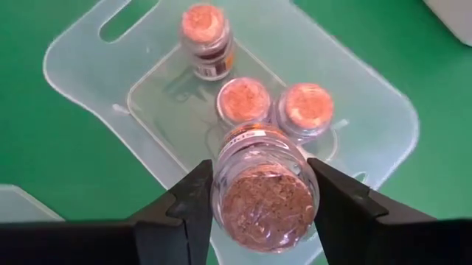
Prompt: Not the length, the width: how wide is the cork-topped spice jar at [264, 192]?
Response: Just about 0.038 m.

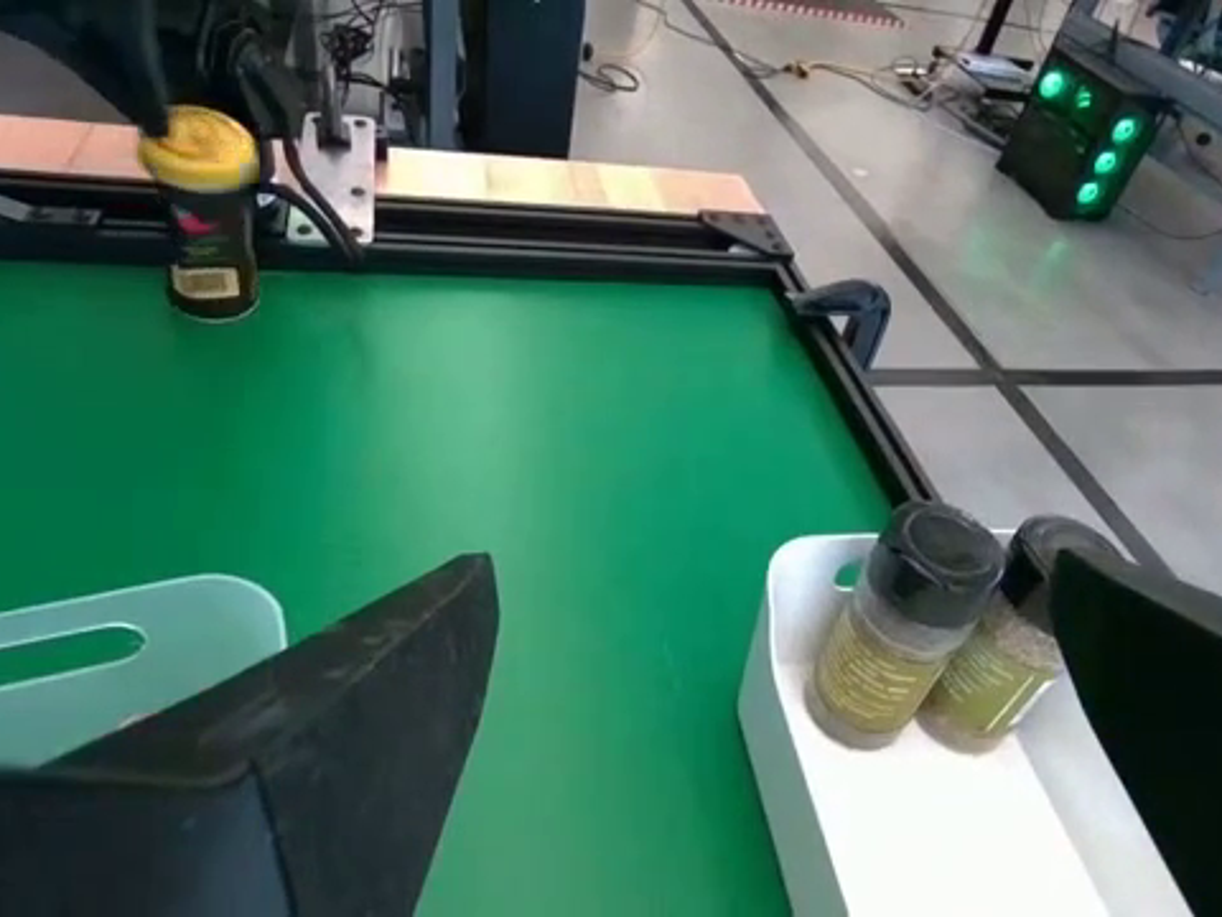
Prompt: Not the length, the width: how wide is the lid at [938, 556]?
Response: Just about 0.041 m.

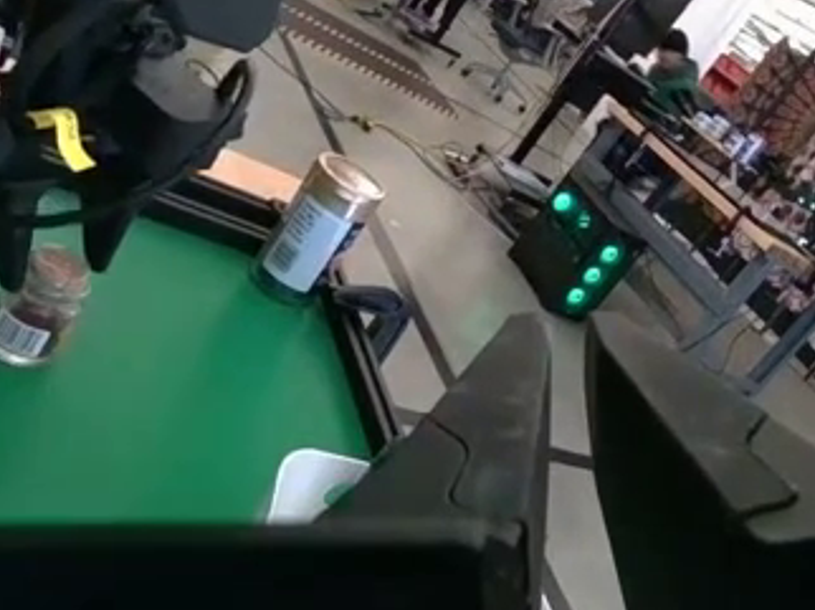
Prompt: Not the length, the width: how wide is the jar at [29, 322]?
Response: Just about 0.035 m.

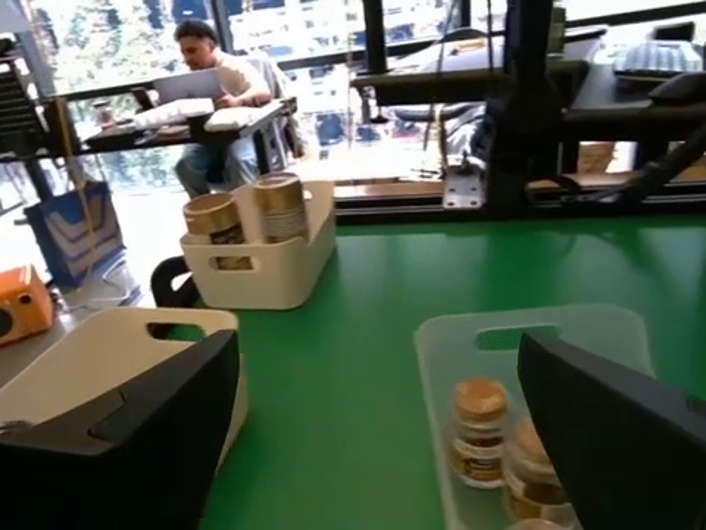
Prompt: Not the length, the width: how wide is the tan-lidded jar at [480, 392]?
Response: Just about 0.026 m.

